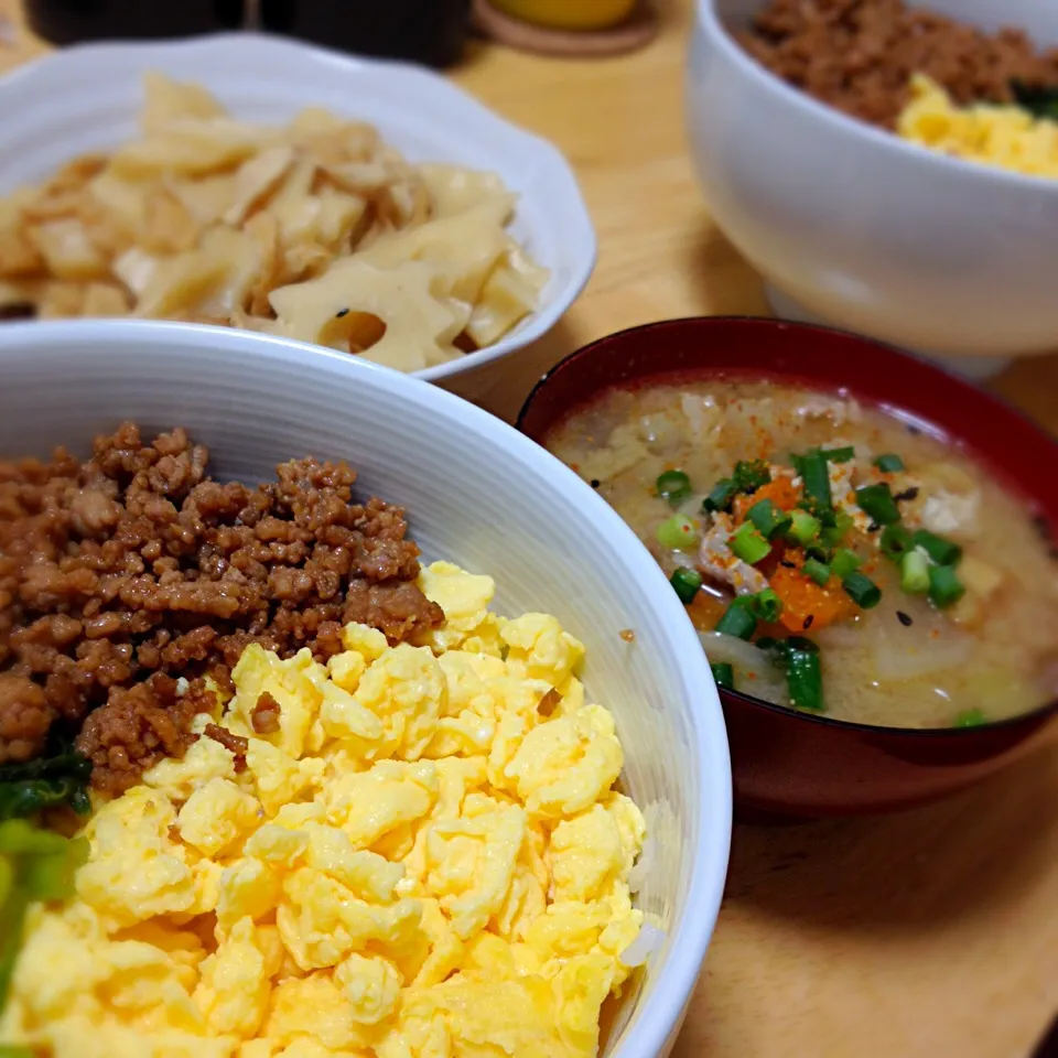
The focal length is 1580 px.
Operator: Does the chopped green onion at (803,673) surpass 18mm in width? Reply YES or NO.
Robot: NO
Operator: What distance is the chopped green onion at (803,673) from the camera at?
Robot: Its depth is about 310mm.
